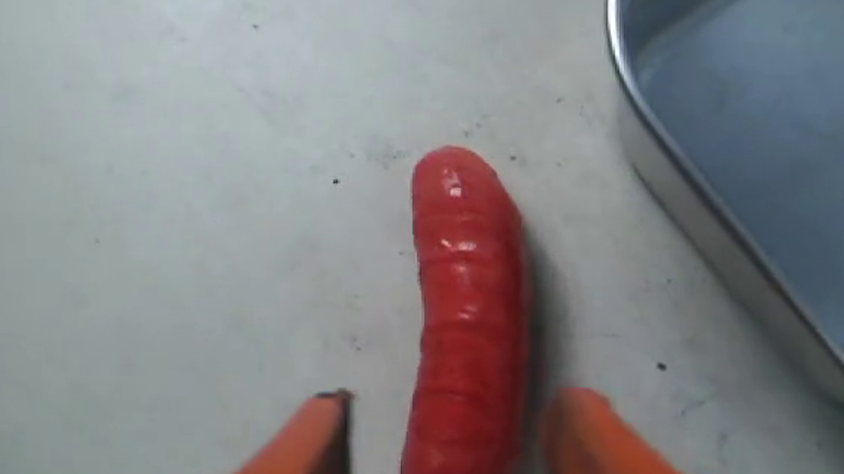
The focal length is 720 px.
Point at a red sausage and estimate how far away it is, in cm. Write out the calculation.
Position in the image: (466, 421)
Opposite edges: (422, 343), (528, 347)
Size in pixels = sqrt((528 - 422)^2 + (347 - 343)^2) = 106 px
Physical size: about 2.6 cm
Distance from the camera = focal length * physical size / size in pixels = 720 * 2.6 / 106 = 17.7 cm
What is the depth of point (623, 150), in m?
0.205
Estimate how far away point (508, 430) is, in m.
0.171
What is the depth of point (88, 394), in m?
0.204
